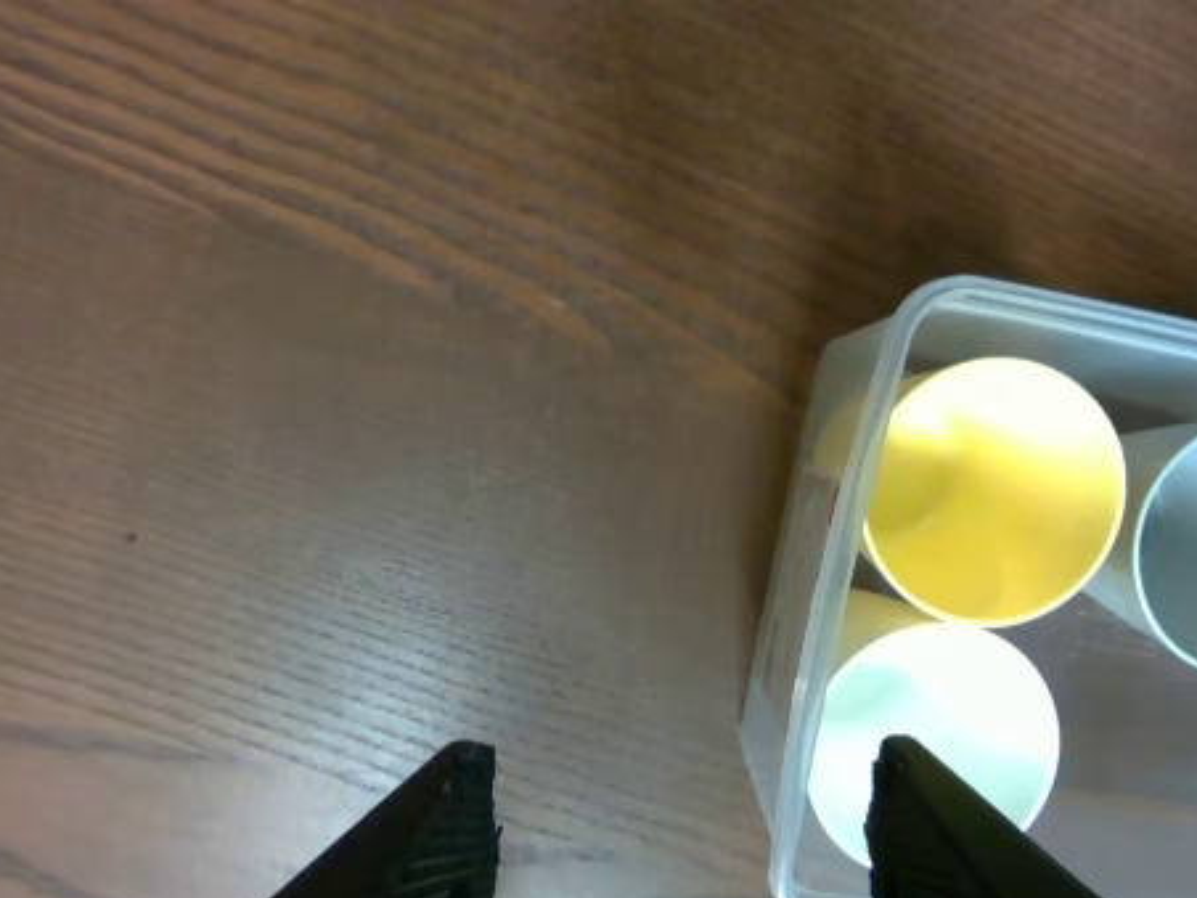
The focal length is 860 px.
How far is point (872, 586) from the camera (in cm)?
27.2
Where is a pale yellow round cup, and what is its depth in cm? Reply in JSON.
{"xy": [1002, 491], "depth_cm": 28.6}
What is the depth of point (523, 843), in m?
0.324
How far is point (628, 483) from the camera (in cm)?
31.4
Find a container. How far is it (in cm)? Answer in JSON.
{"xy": [1195, 819], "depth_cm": 36.1}
